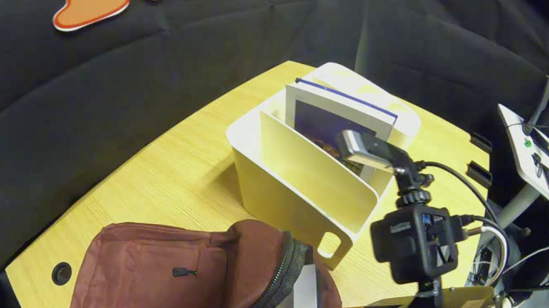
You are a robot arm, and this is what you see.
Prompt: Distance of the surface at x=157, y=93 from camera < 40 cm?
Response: No

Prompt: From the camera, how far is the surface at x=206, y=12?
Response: 49 cm

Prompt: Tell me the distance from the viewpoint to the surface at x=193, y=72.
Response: 60 cm

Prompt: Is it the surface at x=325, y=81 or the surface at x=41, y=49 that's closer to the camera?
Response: The surface at x=41, y=49

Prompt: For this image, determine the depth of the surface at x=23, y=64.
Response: 24 cm

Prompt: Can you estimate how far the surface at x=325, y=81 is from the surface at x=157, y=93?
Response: 36 cm

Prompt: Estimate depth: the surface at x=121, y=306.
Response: 27 cm

